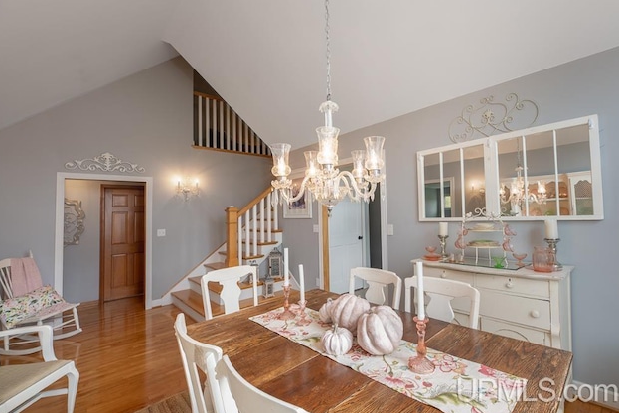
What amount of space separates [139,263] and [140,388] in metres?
3.14

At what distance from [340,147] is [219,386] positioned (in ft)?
10.4

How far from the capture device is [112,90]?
391cm

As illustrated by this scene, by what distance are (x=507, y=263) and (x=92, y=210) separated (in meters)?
5.68

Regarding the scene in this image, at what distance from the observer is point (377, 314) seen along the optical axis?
1.14 m

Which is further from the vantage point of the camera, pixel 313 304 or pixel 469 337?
pixel 313 304

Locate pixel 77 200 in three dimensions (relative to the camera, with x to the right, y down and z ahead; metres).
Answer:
(-3.76, -0.10, 4.28)

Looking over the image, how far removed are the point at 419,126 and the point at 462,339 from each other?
7.03 ft

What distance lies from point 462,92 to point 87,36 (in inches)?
144

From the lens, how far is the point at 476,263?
6.94 ft

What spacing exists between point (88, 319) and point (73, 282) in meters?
0.98

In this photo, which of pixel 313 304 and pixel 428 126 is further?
pixel 428 126

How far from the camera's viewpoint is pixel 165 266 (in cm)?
423

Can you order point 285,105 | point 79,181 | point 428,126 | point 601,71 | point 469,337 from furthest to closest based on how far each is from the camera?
point 79,181 > point 285,105 > point 428,126 > point 601,71 > point 469,337

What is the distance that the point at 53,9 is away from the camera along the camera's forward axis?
81.3 inches

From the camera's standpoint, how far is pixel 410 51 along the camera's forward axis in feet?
7.76

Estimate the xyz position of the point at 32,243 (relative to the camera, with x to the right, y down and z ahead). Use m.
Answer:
(-3.50, 0.47, 3.34)

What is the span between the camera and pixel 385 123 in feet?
10.0

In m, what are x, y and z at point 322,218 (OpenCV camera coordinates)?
(0.19, 0.18, 3.85)

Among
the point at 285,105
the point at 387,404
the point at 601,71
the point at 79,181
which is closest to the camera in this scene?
the point at 387,404

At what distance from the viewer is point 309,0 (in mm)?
2427

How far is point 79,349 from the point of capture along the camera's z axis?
110 inches

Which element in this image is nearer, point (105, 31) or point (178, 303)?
point (105, 31)
